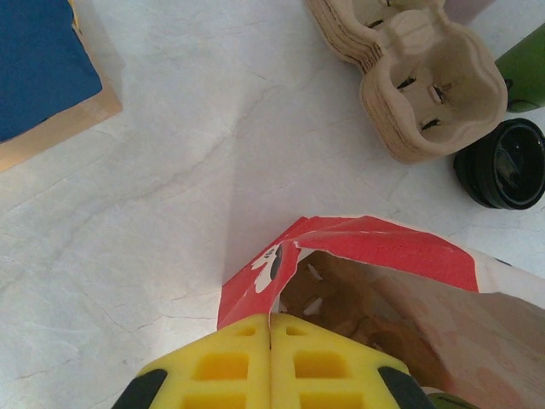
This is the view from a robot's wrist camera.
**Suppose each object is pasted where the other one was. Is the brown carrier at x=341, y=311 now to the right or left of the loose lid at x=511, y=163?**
Right.

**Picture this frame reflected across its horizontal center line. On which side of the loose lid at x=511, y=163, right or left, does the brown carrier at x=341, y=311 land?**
Left.

